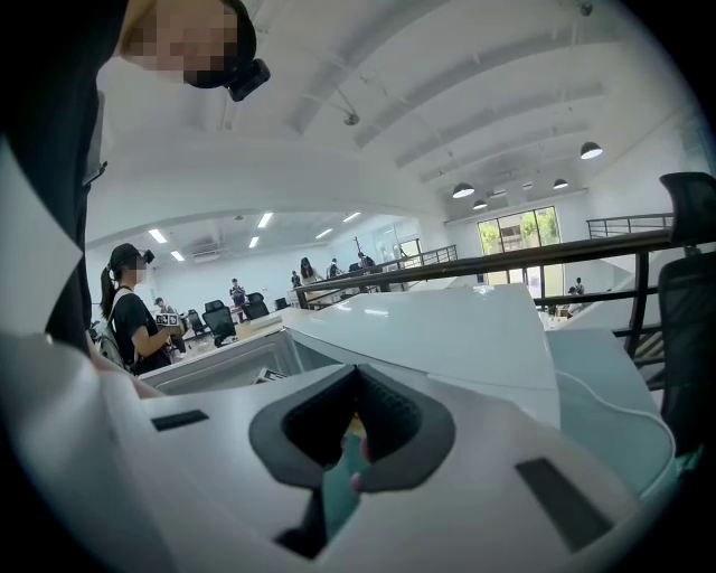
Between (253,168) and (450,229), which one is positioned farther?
(450,229)

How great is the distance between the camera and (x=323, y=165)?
2799 millimetres

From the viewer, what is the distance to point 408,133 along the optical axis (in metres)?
2.942

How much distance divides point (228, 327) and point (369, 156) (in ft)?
15.178

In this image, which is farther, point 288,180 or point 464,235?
point 464,235

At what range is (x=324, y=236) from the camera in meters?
5.367

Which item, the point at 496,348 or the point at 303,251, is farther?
the point at 303,251

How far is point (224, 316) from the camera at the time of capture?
7.449ft

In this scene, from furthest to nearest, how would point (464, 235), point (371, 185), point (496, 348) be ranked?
point (464, 235)
point (371, 185)
point (496, 348)

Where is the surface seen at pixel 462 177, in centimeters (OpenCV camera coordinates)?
(333.2, -336.0, 437.6)

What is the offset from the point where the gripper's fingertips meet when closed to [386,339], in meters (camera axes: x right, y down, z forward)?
(0.044, 0.020, 0.102)

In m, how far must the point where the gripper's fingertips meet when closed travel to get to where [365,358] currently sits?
0.090

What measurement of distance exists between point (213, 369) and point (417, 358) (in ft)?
1.261

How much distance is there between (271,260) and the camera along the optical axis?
5.029 m

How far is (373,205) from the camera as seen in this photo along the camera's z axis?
11.713 ft

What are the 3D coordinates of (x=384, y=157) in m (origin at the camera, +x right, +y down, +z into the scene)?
(0.680, -3.250, 3.768)

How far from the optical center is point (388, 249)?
4.990 m

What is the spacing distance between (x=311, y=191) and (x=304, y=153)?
796 millimetres

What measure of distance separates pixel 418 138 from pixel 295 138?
9.075ft

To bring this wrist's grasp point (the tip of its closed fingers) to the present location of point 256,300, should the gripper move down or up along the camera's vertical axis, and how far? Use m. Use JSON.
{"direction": "down", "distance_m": 0.199}

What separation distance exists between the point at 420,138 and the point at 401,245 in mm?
2913

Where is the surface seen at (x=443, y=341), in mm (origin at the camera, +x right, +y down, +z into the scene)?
(93, 65, 168)

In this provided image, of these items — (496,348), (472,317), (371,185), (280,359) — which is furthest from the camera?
(371,185)

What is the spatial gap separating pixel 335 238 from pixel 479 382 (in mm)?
5587

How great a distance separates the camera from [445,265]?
0.820 metres

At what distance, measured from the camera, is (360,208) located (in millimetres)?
3358

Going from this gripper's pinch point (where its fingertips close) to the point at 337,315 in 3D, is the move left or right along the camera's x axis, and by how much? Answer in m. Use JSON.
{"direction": "left", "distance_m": 0.041}
